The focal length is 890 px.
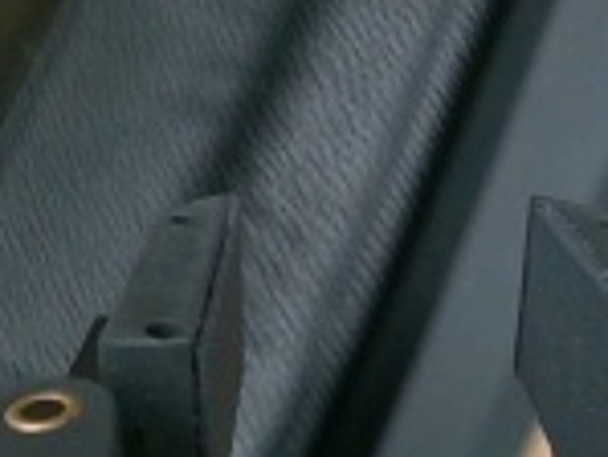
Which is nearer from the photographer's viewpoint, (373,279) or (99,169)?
(373,279)

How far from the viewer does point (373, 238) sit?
0.568ft

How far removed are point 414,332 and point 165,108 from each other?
74mm

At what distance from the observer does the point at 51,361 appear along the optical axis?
7.54 inches

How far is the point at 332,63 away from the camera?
0.19 m

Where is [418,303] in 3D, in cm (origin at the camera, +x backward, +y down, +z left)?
(-17.8, 1.5, -2.3)

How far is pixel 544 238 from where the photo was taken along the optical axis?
0.325ft

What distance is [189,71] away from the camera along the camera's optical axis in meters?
0.20

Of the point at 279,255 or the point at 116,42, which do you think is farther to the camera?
the point at 116,42

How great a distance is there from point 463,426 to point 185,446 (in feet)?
0.34

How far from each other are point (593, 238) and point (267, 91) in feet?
0.35

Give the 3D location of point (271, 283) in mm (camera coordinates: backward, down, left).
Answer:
(-175, 11, 6)

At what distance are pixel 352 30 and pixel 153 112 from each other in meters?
0.05

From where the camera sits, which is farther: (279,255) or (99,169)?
(99,169)

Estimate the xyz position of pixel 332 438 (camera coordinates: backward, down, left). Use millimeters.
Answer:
(-172, 41, -6)

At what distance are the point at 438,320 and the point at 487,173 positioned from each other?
1.25 inches

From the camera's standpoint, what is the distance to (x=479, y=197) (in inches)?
7.12

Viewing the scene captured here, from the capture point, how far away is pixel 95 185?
0.653ft

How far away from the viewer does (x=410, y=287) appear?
0.18 meters

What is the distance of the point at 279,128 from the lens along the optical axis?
0.19 metres

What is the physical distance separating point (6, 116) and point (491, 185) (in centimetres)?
11.7
